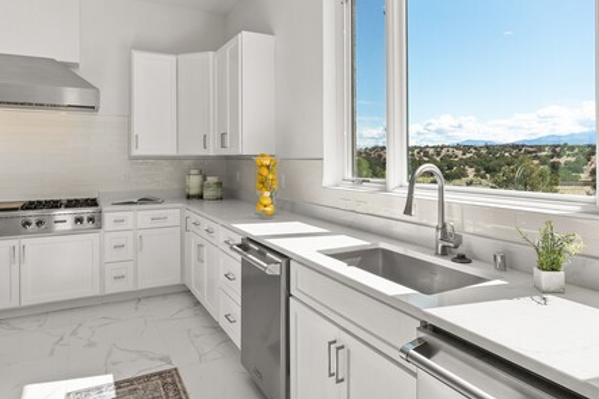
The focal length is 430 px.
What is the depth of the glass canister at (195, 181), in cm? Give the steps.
Edges: (194, 168), (194, 198)
Actual size ≈ 30.9 cm
Size in the image = 198 - 168 = 30 px
Distance from the camera = focal length · actual size / size in the image = 430 · 30.9 / 30 = 442.9 cm
